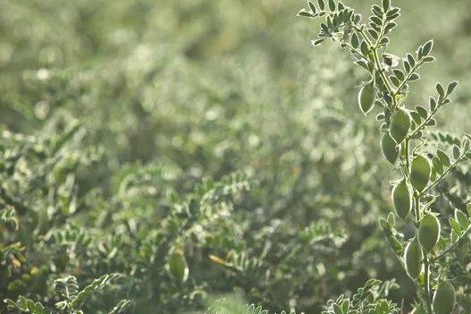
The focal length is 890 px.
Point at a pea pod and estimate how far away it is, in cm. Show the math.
Location: (420, 173)
Edge pixels: (418, 190), (422, 155)
Size in the image = √((422 − 418)² + (190 − 155)²) = 35 px
Actual size ≈ 2.4 cm
Depth = focal length × actual size ÷ size in the image = 890 × 2.4 ÷ 35 = 61.0 cm
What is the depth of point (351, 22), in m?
0.60
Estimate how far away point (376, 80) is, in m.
0.60
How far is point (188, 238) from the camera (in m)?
0.75
